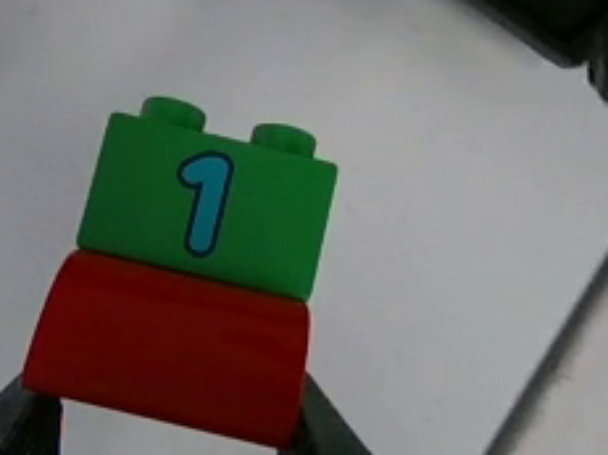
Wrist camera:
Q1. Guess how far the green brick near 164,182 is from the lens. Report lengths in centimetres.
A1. The depth is 13.5 cm.

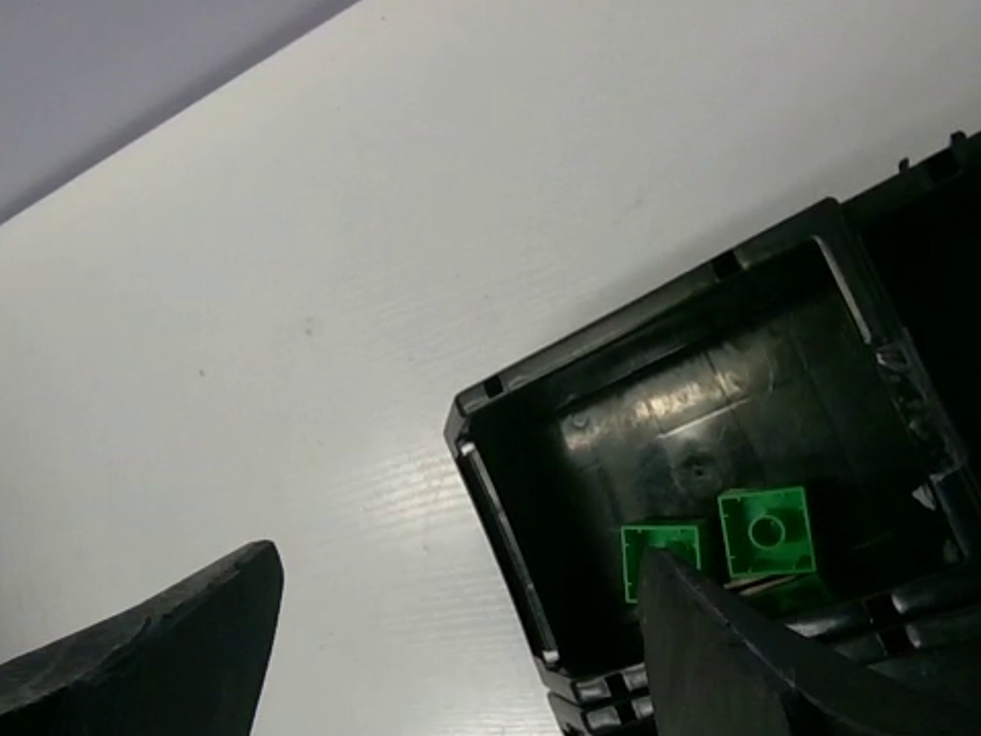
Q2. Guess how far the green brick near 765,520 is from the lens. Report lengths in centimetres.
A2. The depth is 30.4 cm.

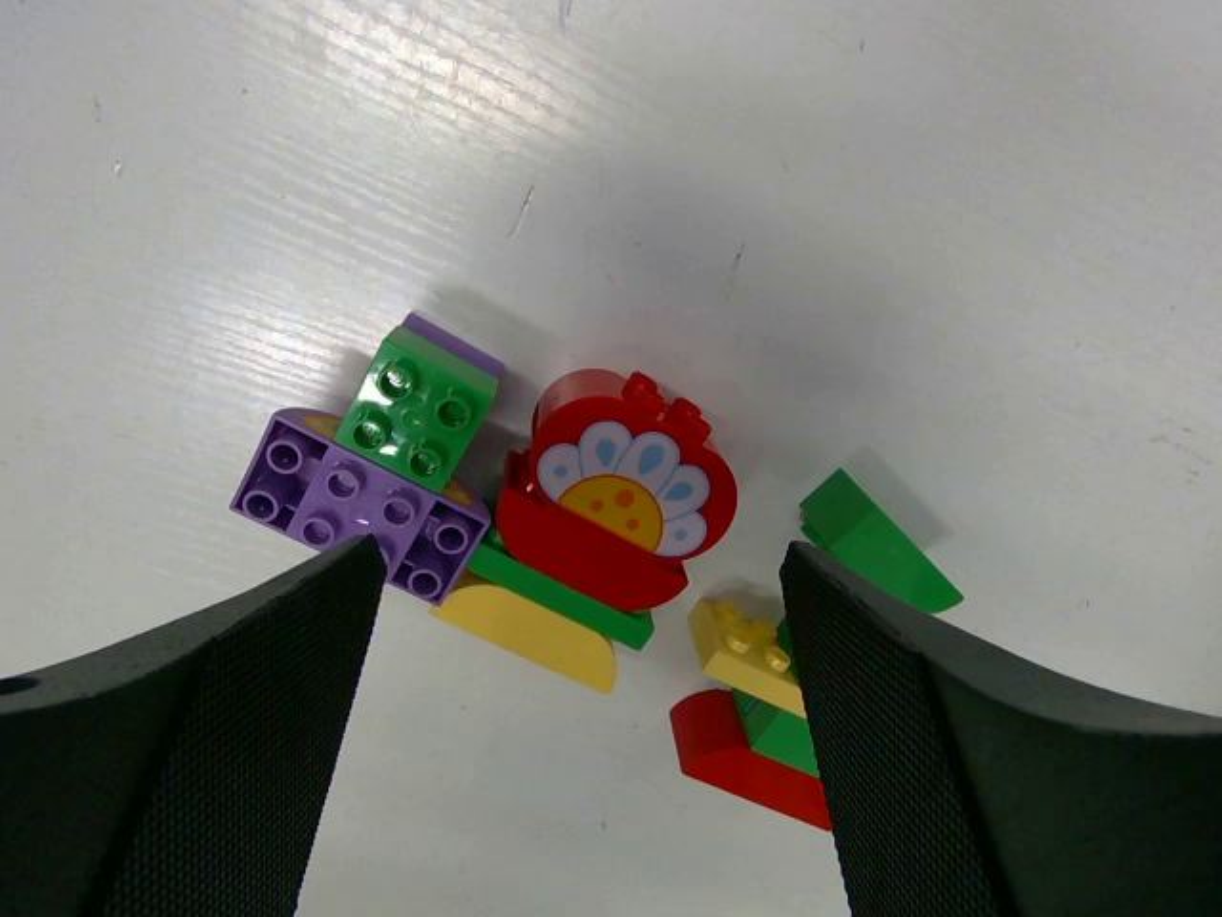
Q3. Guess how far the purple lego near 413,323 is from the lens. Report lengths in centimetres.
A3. The depth is 21.8 cm.

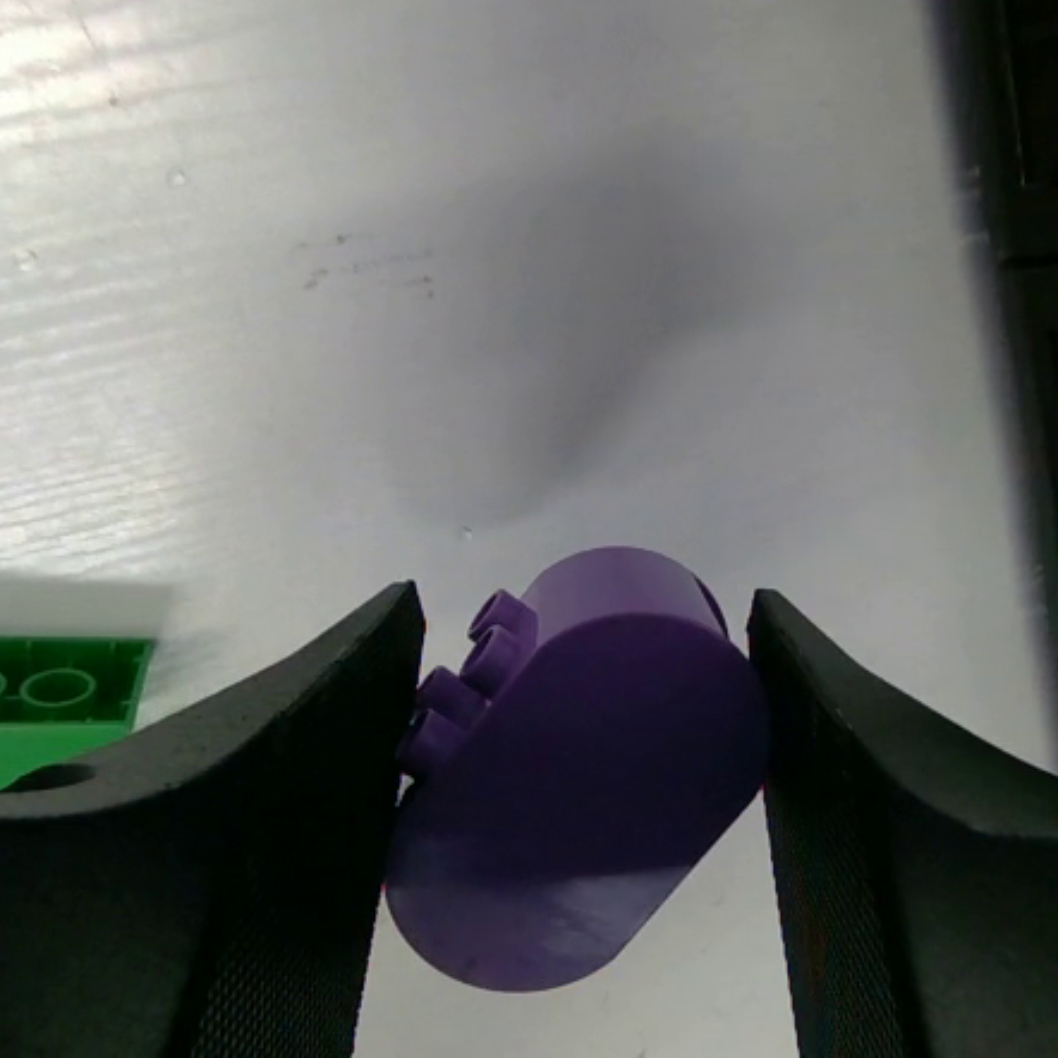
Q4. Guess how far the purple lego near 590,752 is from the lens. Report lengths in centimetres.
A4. The depth is 12.3 cm.

